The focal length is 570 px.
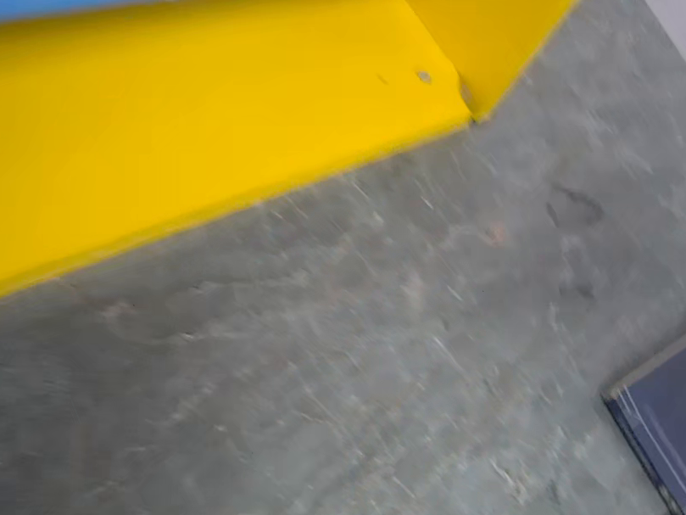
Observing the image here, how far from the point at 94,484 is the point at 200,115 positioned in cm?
17.9

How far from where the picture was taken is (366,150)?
13.40 inches

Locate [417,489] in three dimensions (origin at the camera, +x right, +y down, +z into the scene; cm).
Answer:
(3.5, 10.3, 26.6)

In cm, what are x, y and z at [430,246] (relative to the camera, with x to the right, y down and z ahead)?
(5.1, -0.5, 34.0)

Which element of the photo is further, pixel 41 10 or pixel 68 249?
pixel 68 249

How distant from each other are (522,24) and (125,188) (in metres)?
0.252

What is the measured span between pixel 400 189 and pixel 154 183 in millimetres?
147

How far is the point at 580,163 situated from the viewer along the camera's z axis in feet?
1.408

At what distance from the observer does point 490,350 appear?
319 millimetres

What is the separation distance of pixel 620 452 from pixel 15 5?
0.335 metres

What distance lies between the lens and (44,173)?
0.852 feet

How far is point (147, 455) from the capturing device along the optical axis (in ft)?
0.758

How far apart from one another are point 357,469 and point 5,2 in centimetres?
21.1

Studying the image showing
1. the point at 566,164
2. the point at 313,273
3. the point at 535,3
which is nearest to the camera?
the point at 313,273

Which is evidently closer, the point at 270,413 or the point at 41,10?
the point at 41,10

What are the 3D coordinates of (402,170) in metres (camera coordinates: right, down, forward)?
(0.036, -0.049, 0.361)

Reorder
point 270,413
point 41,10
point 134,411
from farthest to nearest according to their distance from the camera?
1. point 270,413
2. point 134,411
3. point 41,10

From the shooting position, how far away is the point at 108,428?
0.757 feet

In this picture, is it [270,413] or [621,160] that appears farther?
[621,160]

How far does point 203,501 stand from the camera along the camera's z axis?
0.755 feet

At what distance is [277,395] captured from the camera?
26.4 centimetres

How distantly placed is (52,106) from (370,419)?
21.0 centimetres

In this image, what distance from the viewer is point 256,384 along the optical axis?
0.860ft
